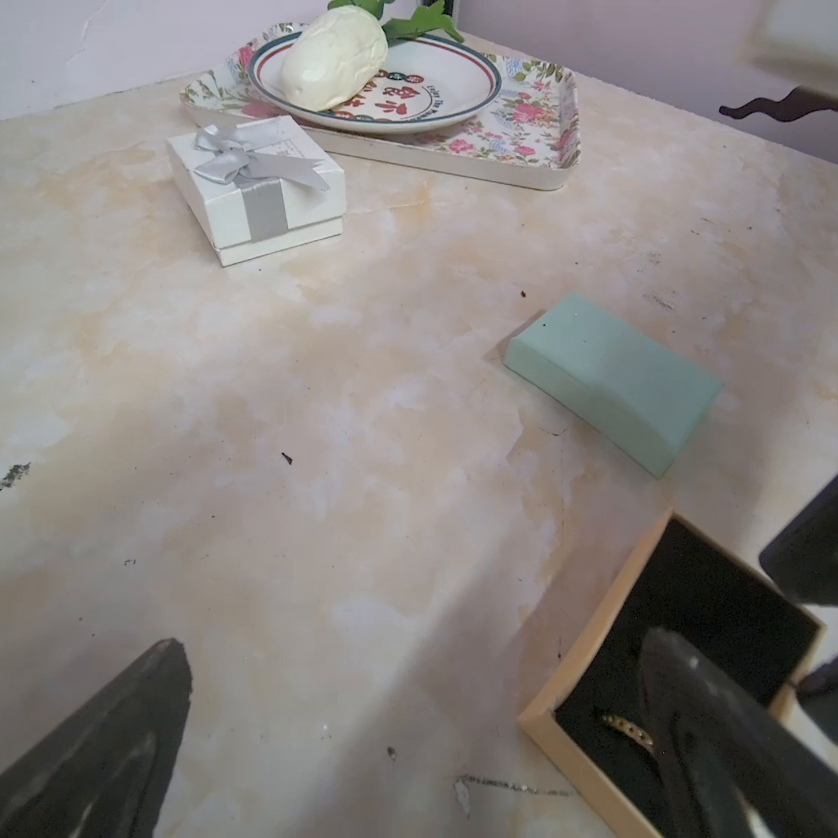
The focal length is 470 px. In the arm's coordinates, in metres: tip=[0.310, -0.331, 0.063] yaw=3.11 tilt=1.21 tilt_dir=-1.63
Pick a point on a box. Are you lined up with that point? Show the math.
Box: at (258, 216)
Where the gripper would land if lowered vertically: (396, 720)
Error right in the picture ≈ -0.077 m
Error up in the picture ≈ 0.201 m
Picture right, in the arm's axes = (cos(yaw), sin(yaw)) = (cos(3.11), sin(3.11)) = (-1.000, 0.032)
Picture up, in the arm's axes = (-sin(yaw), cos(yaw)) = (-0.032, -1.000)
Move = error right × picture right + error up × picture up = -0.077 × (-1.000, 0.032) + 0.201 × (-0.032, -1.000) = (0.071, -0.203) m
Target = tip + move = (0.310, -0.331) + (0.071, -0.203) = (0.381, -0.534) m
Length of the move = √(0.071² + (-0.203)²) = 0.215 m
Lined up (within 0.02 m)? 0.215 ≥ 0.02, so no
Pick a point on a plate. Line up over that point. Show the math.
Plate: at (438, 82)
Where the gripper would land if lowered vertically: (396, 720)
Error right in the picture ≈ 0.026 m
Error up in the picture ≈ 0.443 m
Picture right, in the arm's axes = (cos(yaw), sin(yaw)) = (cos(3.11), sin(3.11)) = (-1.000, 0.032)
Picture up, in the arm's axes = (-sin(yaw), cos(yaw)) = (-0.032, -1.000)
Move = error right × picture right + error up × picture up = 0.026 × (-1.000, 0.032) + 0.443 × (-0.032, -1.000) = (-0.040, -0.442) m
Target = tip + move = (0.310, -0.331) + (-0.040, -0.442) = (0.270, -0.773) m
Length of the move = √((-0.040)² + (-0.442)²) = 0.444 m
Lined up already (within 0.02 m)? 0.444 ≥ 0.02, so no
